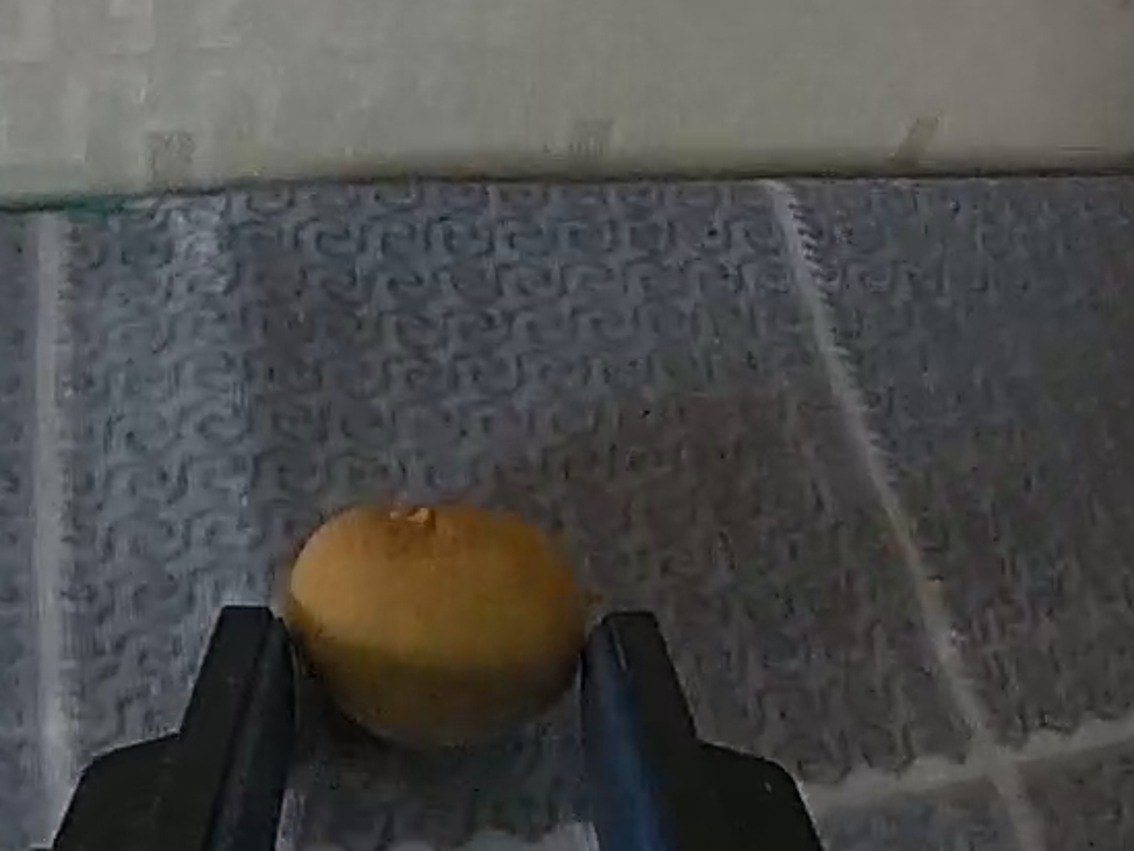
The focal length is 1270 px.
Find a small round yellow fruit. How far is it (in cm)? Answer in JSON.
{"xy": [434, 620], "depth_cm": 11.6}
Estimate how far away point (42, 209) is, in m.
0.16
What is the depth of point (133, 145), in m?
0.15
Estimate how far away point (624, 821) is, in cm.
9.3
